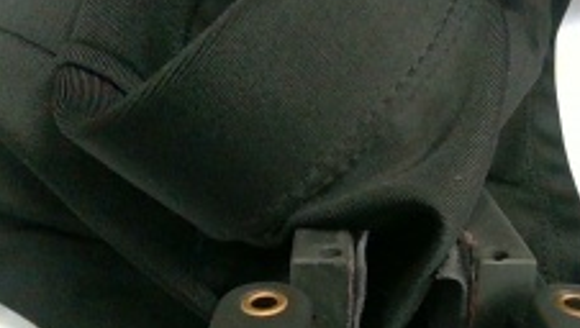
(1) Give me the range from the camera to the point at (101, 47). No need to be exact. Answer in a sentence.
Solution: The camera's distance to the point at (101, 47) comes out to 10 centimeters.
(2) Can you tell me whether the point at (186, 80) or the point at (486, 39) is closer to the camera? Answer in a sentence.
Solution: Weighing the point at (186, 80) against the point at (486, 39) for camera distance, the nearer is the point at (186, 80).
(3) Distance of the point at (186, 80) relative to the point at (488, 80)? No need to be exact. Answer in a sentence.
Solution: The vector from the point at (488, 80) to the point at (186, 80) has a length of 6 centimeters.
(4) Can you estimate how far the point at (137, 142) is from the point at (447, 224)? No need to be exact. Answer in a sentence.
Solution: The distance of the point at (447, 224) from the point at (137, 142) is about 5 centimeters.
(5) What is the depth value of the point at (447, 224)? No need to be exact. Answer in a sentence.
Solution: From the lens, the point at (447, 224) is about 8 centimeters away.
